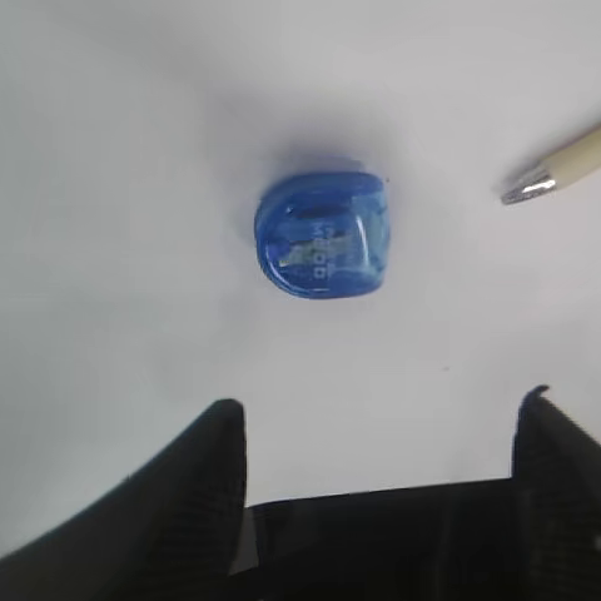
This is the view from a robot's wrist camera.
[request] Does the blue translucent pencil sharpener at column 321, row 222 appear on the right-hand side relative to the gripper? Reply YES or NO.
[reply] NO
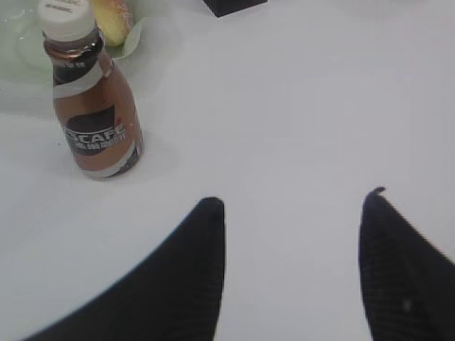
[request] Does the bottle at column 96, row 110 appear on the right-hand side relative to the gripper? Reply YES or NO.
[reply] NO
